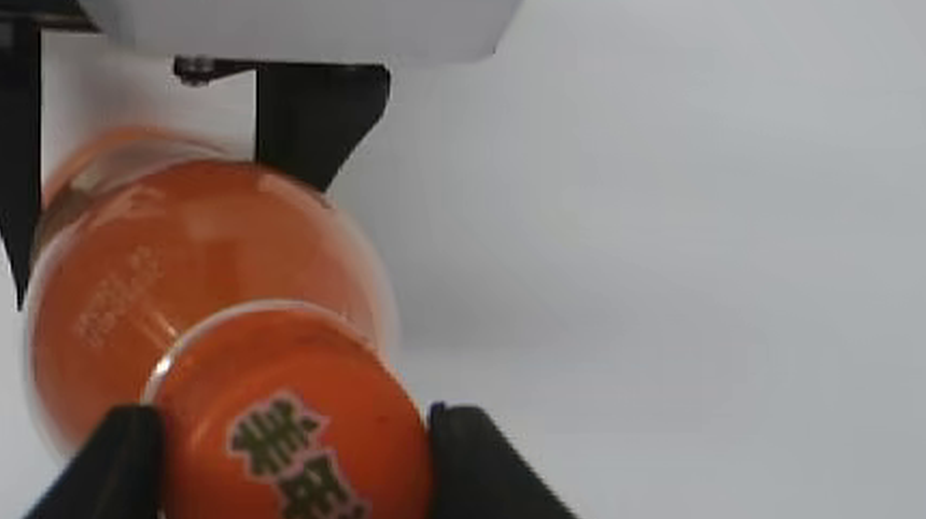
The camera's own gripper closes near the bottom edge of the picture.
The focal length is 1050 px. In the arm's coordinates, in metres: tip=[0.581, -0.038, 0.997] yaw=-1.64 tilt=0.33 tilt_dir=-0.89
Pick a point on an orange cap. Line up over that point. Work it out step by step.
Orange cap: pixel (296, 485)
Spot straight below the gripper: (298, 494)
Error right in the picture ~ -0.002 m
Error up in the picture ~ 0.005 m
Picture right, in the arm's axes = (cos(yaw), sin(yaw)) = (cos(-1.64), sin(-1.64)) = (-0.069, -0.998)
Picture up, in the arm's axes = (-sin(yaw), cos(yaw)) = (0.998, -0.069)
Move = error right * picture right + error up * picture up = -0.002 * (-0.069, -0.998) + 0.005 * (0.998, -0.069) = (0.005, 0.002) m
New position = tip + move = (0.581, -0.038) + (0.005, 0.002) = (0.586, -0.036) m
Length of the move = sqrt(0.005**2 + 0.002**2) = 0.005 m
Lined up before the move (within 0.02 m)? 0.005 < 0.02, so yes
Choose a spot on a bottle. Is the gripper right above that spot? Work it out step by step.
Bottle: pixel (205, 289)
Spot straight below the gripper: (298, 494)
Error right in the picture ~ -0.005 m
Error up in the picture ~ 0.019 m
Picture right, in the arm's axes = (cos(yaw), sin(yaw)) = (cos(-1.64), sin(-1.64)) = (-0.069, -0.998)
Picture up, in the arm's axes = (-sin(yaw), cos(yaw)) = (0.998, -0.069)
Move = error right * picture right + error up * picture up = -0.005 * (-0.069, -0.998) + 0.019 * (0.998, -0.069) = (0.019, 0.004) m
New position = tip + move = (0.581, -0.038) + (0.019, 0.004) = (0.600, -0.034) m
Length of the move = sqrt(0.019**2 + 0.004**2) = 0.019 m
Lined up (within 0.02 m)? 0.019 < 0.02, so yes
